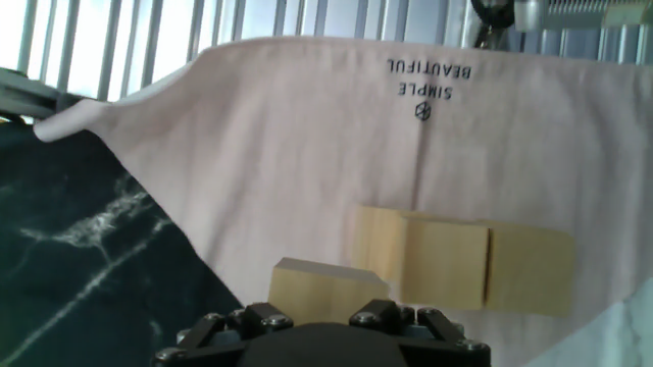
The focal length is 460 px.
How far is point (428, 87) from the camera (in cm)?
44.9
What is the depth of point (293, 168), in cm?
45.0
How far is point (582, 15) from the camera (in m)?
0.274
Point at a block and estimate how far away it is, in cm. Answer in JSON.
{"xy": [532, 251], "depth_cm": 33.5}
